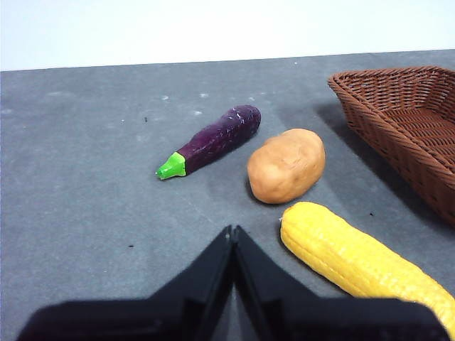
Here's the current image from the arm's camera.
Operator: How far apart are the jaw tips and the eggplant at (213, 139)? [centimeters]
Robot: Something like 24.4cm.
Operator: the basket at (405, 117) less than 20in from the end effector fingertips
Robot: Yes.
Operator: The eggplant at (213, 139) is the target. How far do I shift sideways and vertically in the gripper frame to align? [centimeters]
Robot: The gripper should go 2.2cm left and 2.3cm down.
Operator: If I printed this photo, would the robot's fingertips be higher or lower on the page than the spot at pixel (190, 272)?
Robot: The robot's fingertips are higher in the photo.
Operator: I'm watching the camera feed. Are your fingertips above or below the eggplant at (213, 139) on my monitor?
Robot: In the image, the fingertips are below the eggplant at (213, 139).
